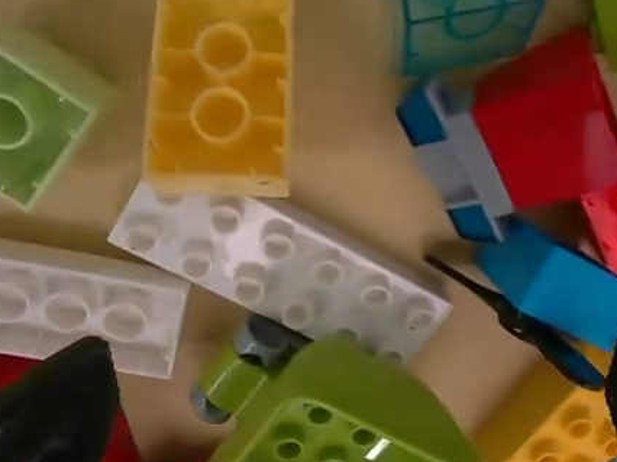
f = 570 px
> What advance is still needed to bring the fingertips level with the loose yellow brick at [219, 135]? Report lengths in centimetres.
4.8 centimetres
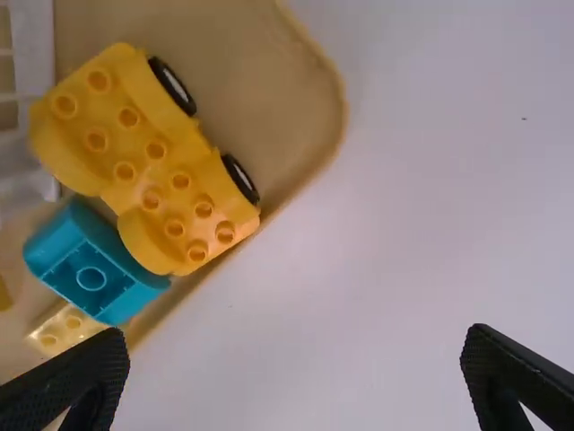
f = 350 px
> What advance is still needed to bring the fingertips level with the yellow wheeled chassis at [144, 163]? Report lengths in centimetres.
7.3 centimetres
